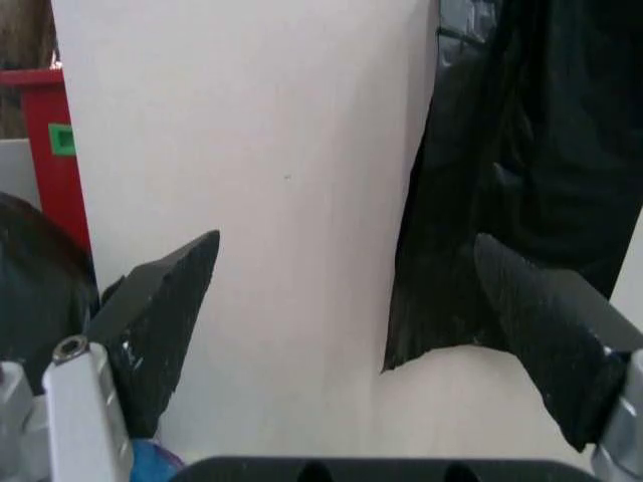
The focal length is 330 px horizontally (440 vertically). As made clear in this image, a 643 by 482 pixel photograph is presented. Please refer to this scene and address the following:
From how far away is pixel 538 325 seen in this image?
91 millimetres

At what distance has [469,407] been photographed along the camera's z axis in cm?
55.7

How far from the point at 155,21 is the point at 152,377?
0.40 metres

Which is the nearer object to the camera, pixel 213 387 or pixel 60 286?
pixel 60 286

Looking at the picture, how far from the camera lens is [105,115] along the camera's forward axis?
406 millimetres

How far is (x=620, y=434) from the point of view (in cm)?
7.1

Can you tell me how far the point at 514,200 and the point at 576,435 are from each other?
1.293ft

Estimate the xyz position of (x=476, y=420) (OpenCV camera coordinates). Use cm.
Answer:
(27.3, 22.8, 56.5)

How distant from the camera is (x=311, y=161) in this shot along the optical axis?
0.43m

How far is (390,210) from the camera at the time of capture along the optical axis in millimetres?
459

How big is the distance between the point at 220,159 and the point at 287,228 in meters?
0.11

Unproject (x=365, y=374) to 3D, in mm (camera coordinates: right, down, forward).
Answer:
(74, 157, 530)

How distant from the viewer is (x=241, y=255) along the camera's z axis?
465 millimetres

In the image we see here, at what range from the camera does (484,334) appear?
49.1 cm

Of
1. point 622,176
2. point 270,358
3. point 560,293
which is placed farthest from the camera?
point 270,358

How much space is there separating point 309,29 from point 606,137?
1.165 ft

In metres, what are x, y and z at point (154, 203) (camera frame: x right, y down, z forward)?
(-0.223, -0.042, 0.439)

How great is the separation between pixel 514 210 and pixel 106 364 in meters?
0.46

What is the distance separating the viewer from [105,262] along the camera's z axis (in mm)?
460

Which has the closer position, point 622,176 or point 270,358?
point 622,176

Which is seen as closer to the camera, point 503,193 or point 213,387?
point 503,193

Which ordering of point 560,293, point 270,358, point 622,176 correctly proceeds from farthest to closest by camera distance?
point 270,358
point 622,176
point 560,293

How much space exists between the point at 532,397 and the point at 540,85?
0.39 metres
